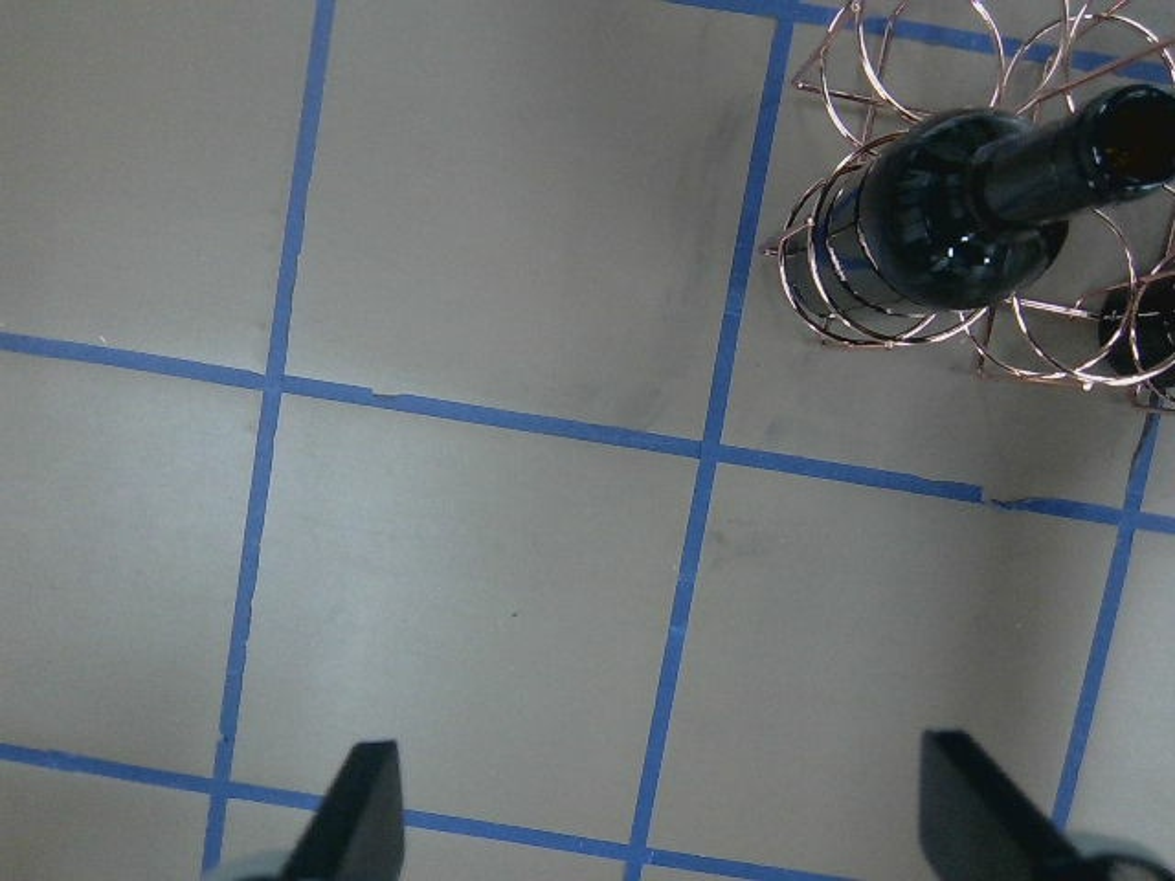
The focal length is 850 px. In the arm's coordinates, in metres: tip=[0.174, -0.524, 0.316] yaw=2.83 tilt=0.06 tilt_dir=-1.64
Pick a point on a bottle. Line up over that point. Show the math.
Bottle: at (944, 224)
Where the gripper would land: (623, 525)
Offset right in the picture ≈ 0.108 m
Offset up in the picture ≈ 0.126 m
Picture right, in the arm's axes = (cos(yaw), sin(yaw)) = (cos(2.83), sin(2.83)) = (-0.952, 0.307)
Picture up, in the arm's axes = (-sin(yaw), cos(yaw)) = (-0.307, -0.952)
Move = offset right * picture right + offset up * picture up = 0.108 * (-0.952, 0.307) + 0.126 * (-0.307, -0.952) = (-0.141, -0.087) m
Target = tip + move = (0.174, -0.524) + (-0.141, -0.087) = (0.033, -0.611) m
Distance to move = sqrt((-0.141)^2 + (-0.087)^2) = 0.166 m
Lined up already (within 0.02 m)? 0.166 >= 0.02, so no
